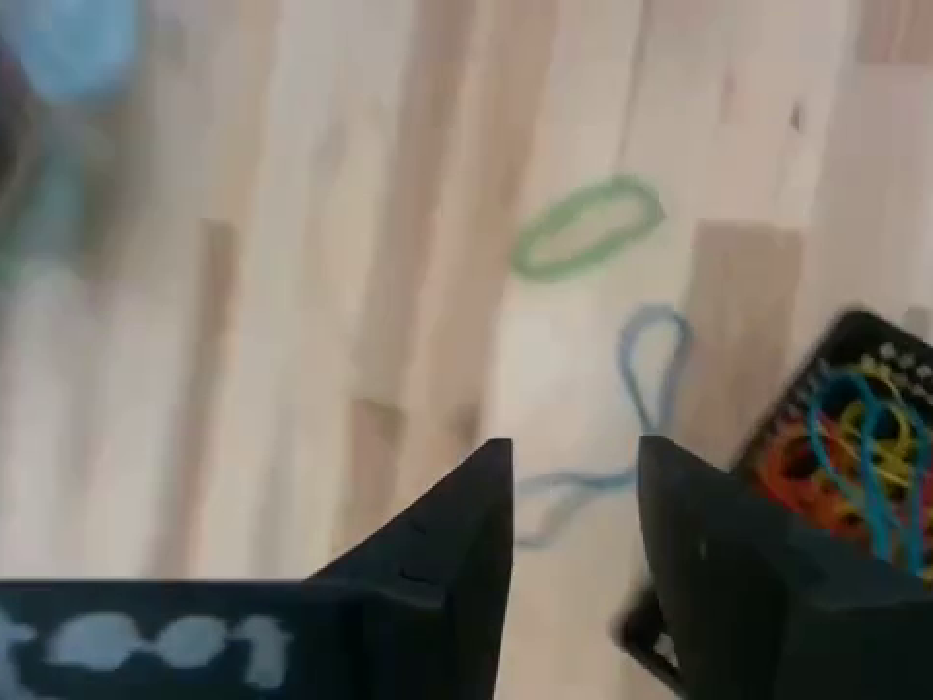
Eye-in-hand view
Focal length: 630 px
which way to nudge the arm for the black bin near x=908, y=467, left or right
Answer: Right.
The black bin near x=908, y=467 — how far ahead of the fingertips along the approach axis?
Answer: 121 mm.
